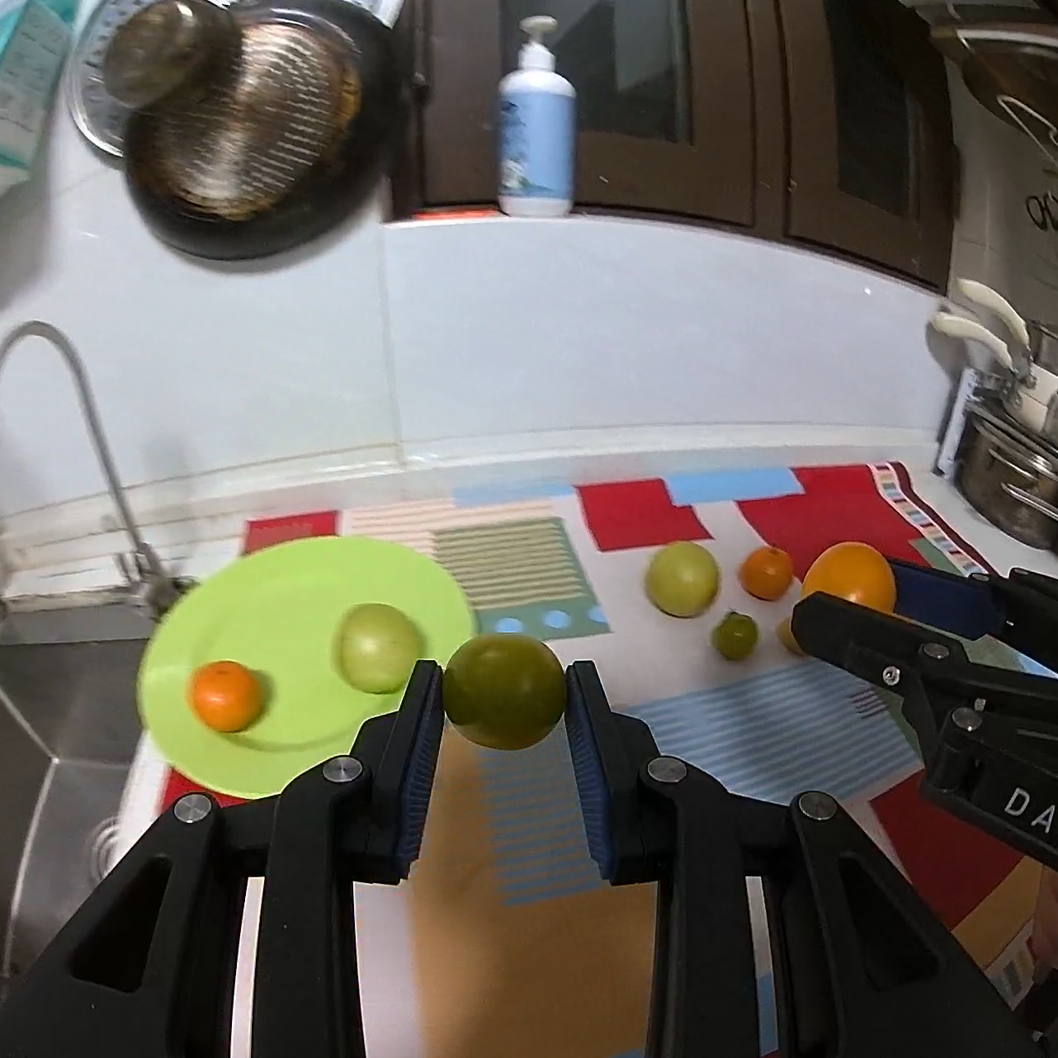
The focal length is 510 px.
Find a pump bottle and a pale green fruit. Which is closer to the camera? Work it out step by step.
Pump bottle: pixel (536, 125), depth ≈ 29.2 cm
Pale green fruit: pixel (379, 648), depth ≈ 25.7 cm
Depths: 25.7 < 29.2
Closer: pale green fruit
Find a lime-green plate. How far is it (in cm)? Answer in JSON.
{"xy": [261, 596], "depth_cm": 33.9}
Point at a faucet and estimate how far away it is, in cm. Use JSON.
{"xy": [92, 420], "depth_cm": 26.3}
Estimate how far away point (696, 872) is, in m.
0.052
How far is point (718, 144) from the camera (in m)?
0.356
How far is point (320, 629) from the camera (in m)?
0.317
